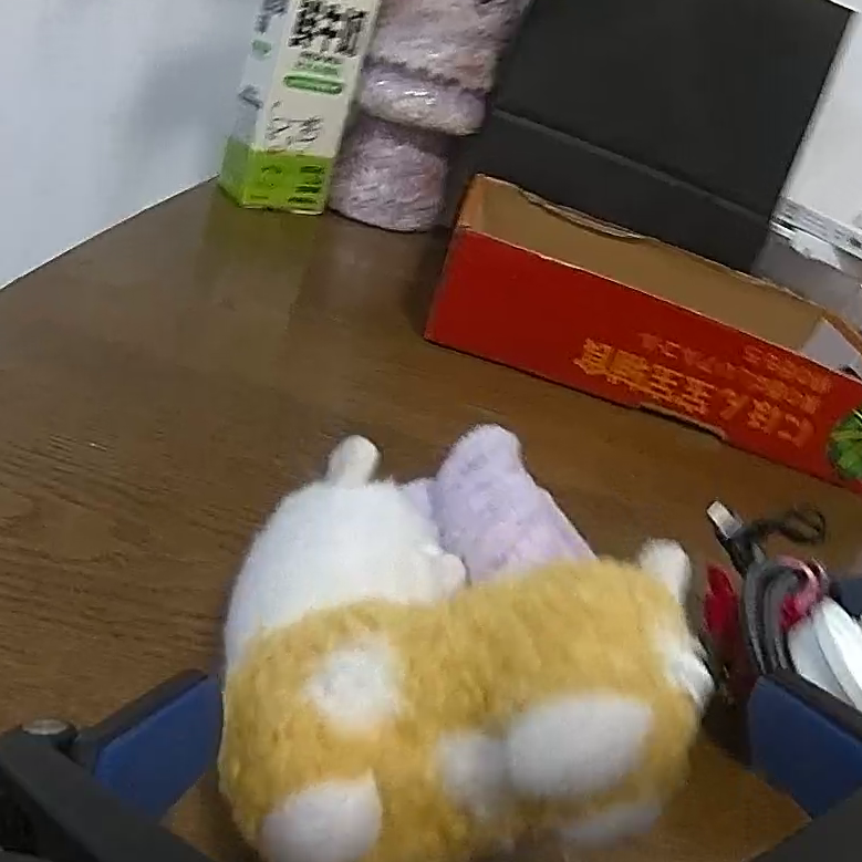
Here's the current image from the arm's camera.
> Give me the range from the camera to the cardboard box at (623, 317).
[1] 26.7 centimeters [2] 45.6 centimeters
[2] 45.6 centimeters
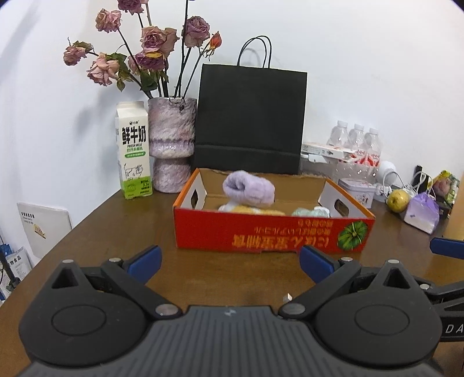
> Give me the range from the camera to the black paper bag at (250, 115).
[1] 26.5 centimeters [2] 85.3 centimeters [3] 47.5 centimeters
[3] 47.5 centimeters
